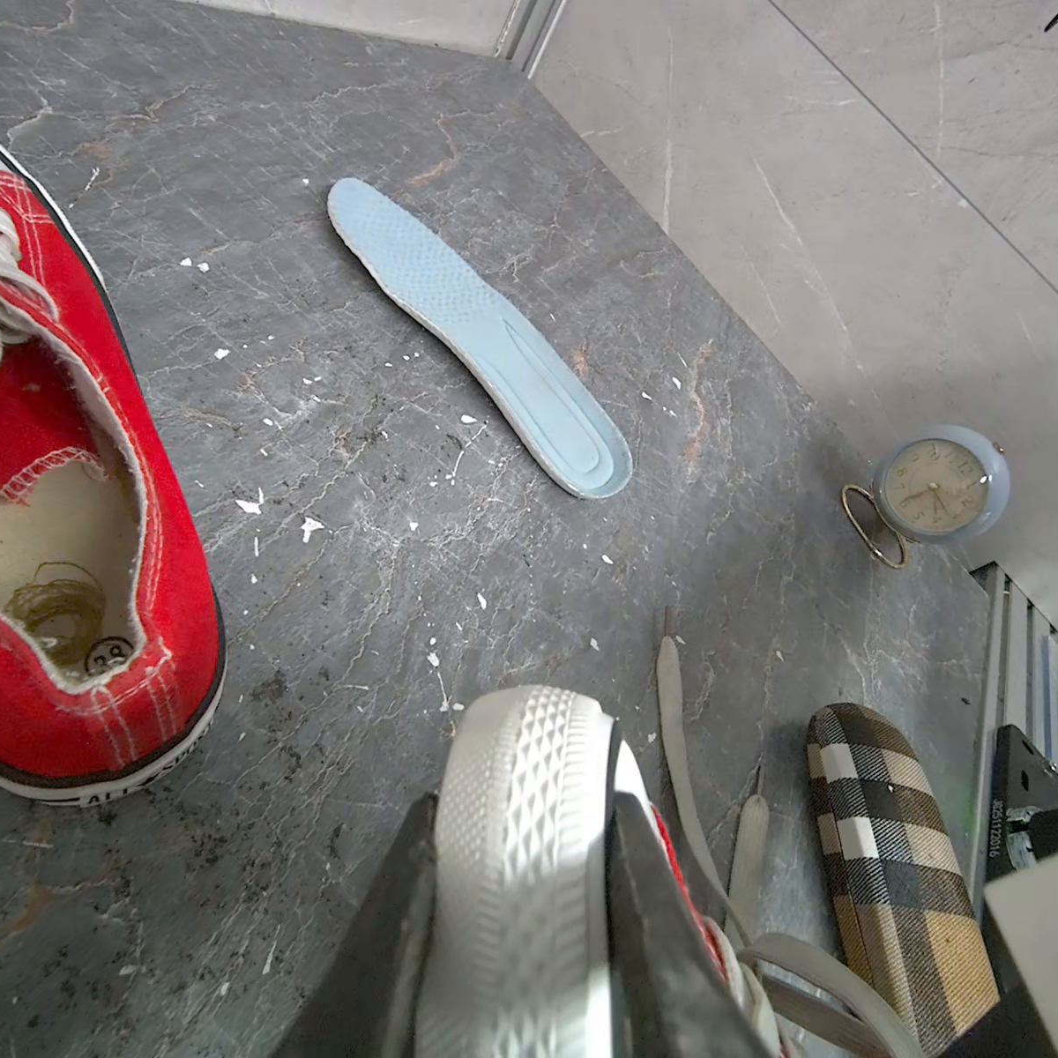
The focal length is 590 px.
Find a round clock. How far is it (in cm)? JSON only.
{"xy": [942, 482], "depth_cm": 45.2}
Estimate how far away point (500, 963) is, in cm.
7.2
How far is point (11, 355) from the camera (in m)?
0.175
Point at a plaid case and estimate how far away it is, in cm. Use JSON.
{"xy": [912, 942], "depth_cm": 25.2}
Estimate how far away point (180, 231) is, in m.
0.290
